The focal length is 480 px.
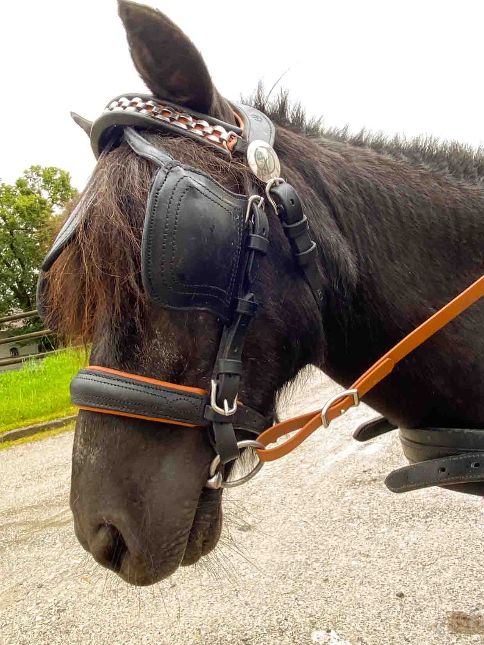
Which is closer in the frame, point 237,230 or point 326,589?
point 237,230

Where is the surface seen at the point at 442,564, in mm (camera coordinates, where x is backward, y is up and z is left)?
(-2724, -1379, -1141)

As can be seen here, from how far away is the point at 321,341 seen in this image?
1.30 m

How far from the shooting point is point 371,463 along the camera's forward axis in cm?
416

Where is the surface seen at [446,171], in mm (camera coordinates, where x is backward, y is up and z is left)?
(-1571, 494, -672)

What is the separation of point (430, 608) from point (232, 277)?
2.23 meters

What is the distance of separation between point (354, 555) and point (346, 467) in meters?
1.27

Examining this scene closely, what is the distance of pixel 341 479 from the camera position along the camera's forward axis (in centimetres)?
394

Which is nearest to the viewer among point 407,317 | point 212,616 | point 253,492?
point 407,317

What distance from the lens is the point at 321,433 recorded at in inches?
207

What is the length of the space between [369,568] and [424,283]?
209cm

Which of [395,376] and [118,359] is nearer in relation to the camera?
[118,359]

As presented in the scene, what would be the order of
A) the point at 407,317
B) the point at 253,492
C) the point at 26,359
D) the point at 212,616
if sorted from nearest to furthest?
the point at 407,317, the point at 212,616, the point at 253,492, the point at 26,359

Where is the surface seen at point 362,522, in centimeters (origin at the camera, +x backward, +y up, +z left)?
(-326, -136, -82)

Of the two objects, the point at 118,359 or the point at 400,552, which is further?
the point at 400,552

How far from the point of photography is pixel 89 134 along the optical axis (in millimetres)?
1566

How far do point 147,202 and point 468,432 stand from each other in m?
1.06

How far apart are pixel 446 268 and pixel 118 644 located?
2.41 m

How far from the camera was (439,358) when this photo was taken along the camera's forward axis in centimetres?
134

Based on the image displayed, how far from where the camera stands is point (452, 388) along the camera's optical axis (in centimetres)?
136

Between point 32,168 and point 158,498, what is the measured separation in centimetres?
3368

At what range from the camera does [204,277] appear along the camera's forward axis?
1.12 m

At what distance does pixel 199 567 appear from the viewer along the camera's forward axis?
5.08 ft
